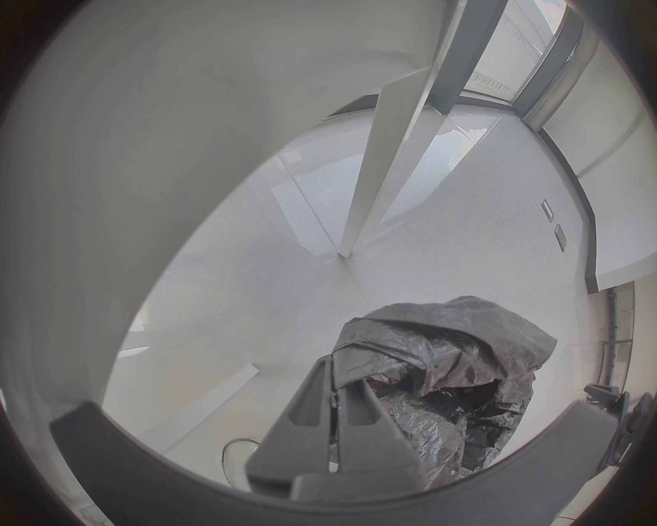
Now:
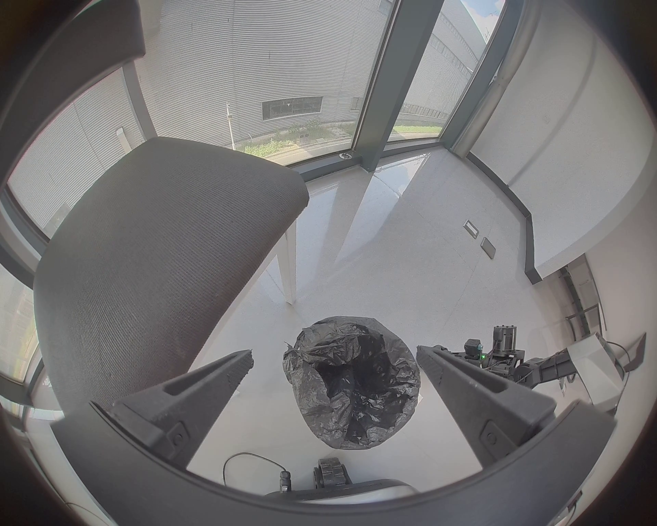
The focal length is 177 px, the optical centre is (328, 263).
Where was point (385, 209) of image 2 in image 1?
[463, 157]
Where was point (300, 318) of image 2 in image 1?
[353, 279]
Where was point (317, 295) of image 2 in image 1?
[377, 248]
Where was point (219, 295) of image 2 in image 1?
moved
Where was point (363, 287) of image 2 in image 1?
[438, 248]
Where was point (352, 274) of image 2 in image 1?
[425, 227]
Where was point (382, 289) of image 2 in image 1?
[460, 256]
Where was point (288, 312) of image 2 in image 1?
[336, 266]
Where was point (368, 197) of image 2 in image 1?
[443, 139]
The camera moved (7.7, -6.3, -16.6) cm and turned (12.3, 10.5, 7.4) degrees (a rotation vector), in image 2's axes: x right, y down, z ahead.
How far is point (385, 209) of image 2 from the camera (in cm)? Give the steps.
In image 1: (463, 157)
Lens distortion: too large to triangulate
Depth by eye ≈ 83.0 cm
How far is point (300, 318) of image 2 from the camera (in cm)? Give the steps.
In image 1: (353, 279)
Lens distortion: small
With the camera's turn undone = (353, 279) rotated by (-12.3, -10.5, -7.4) degrees = (325, 317)
Disparity in x = 325 − 300 = 25 px
Pixels from centre = 325 − 328 = -3 px
Depth = (focal length × move right − pixels from centre × move ahead) ÷ disparity = (177 × 7.7 − (-3) × (-16.6)) ÷ 25 = (1362.9 − 49.8) ÷ 25 = 1313.1 ÷ 25 = 52.5 cm
